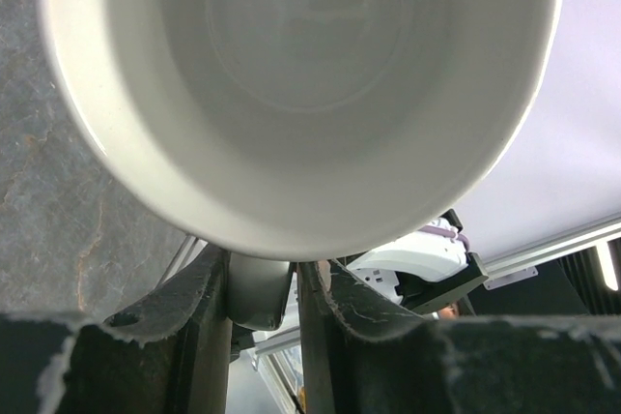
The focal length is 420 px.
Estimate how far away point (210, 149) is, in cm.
10.1
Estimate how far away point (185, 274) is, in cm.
10.1
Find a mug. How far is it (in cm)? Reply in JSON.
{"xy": [298, 85], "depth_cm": 11.0}
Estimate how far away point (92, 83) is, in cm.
8.5
